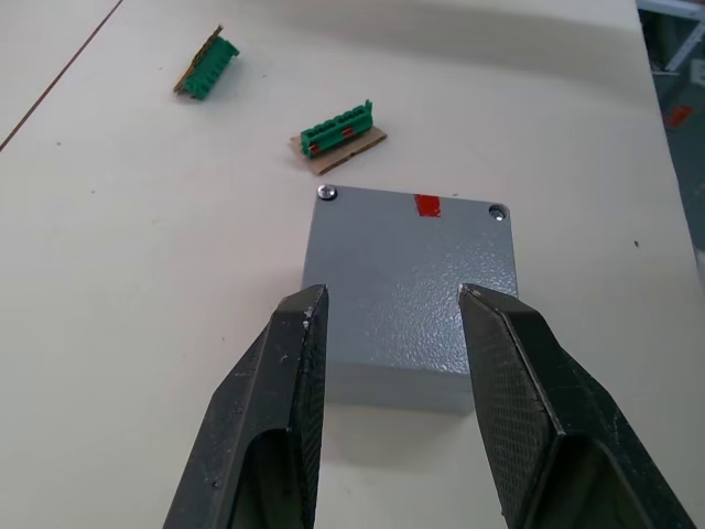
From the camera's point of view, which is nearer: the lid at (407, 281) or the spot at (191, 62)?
The lid at (407, 281).
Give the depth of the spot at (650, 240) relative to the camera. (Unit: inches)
8.6in.
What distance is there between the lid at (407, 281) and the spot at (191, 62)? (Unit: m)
0.214m.
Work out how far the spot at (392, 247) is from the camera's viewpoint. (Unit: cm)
15.2cm.
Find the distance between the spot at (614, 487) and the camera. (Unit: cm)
5.4cm.
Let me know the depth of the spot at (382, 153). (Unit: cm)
23.9cm.
